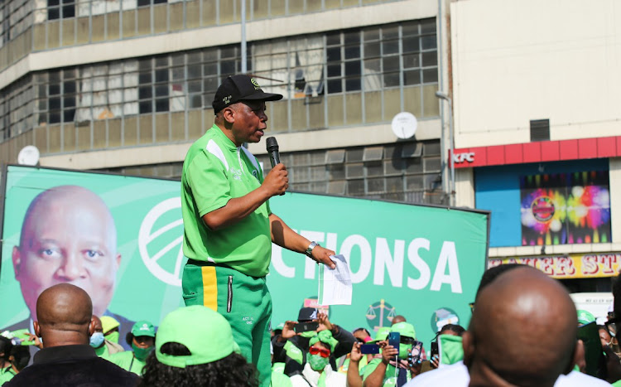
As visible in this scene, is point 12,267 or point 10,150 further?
point 10,150

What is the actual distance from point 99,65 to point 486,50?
13.3 m

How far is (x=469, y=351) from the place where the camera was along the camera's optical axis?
5.55 ft

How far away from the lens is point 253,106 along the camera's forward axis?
445 cm

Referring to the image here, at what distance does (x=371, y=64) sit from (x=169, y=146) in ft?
24.1

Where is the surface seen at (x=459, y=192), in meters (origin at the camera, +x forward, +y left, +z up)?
(26.97, -4.44, 0.02)

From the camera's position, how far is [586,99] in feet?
85.2

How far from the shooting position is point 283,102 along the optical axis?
28938 millimetres

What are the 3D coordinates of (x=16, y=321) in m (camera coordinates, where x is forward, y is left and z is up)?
(10.61, 3.45, -1.50)

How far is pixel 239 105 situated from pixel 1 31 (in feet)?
111

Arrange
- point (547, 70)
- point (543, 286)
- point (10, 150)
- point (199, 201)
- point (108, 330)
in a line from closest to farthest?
point (543, 286) → point (199, 201) → point (108, 330) → point (547, 70) → point (10, 150)

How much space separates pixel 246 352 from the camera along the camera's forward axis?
4.09 m

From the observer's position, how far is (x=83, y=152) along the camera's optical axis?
31500 mm

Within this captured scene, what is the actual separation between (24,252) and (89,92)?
21580mm

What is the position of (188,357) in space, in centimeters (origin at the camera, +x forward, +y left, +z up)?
(261, 35, -47)

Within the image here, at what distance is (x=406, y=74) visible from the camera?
27766mm

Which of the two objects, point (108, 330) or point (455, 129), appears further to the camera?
point (455, 129)

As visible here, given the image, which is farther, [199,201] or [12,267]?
[12,267]

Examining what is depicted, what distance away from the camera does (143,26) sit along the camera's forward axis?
102 ft

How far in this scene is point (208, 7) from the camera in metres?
30.4

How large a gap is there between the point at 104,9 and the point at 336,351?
79.2 feet

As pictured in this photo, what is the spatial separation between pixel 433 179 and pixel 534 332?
25.9 meters

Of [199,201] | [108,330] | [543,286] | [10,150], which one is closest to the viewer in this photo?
[543,286]
